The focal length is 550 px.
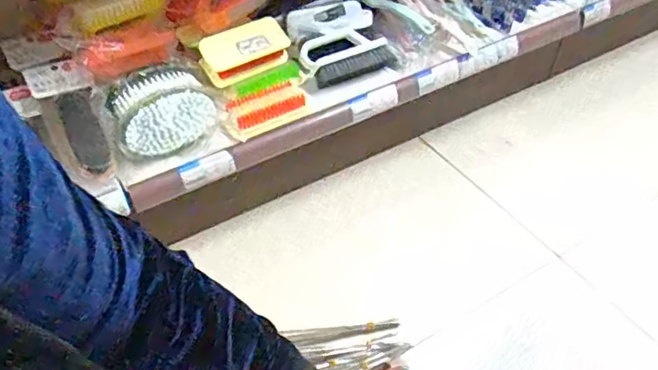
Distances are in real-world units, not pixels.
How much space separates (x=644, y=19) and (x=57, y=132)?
3.595 ft

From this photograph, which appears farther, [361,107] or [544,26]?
[544,26]

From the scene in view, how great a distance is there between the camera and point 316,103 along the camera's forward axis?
88.1cm

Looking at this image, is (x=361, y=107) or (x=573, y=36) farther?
(x=573, y=36)

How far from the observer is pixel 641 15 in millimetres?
1086

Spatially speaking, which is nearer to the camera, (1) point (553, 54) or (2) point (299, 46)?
(2) point (299, 46)

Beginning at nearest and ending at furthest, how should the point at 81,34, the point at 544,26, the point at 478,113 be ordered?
the point at 81,34 < the point at 544,26 < the point at 478,113

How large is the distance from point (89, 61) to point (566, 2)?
88.0 cm

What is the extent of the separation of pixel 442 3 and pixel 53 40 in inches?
25.45

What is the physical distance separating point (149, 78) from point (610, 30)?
2.878 ft

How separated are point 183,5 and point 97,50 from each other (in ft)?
0.633

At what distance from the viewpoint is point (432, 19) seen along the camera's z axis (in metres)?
0.965

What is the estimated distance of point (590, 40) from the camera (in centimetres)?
110.2

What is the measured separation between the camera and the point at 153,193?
794mm

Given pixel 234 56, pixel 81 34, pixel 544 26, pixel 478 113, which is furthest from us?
pixel 478 113

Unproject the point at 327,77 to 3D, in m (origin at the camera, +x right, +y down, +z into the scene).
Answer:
(-0.002, -0.179, 0.913)

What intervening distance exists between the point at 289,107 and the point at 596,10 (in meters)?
0.660

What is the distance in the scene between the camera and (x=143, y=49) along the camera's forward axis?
0.856m

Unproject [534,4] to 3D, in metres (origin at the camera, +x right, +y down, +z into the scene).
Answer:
(0.390, -0.343, 1.044)

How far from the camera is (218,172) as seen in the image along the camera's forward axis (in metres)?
0.800

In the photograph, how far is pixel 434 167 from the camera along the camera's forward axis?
103.2cm

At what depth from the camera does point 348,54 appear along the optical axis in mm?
905

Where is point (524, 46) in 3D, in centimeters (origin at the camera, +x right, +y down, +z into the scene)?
(36.1, -25.6, 101.5)
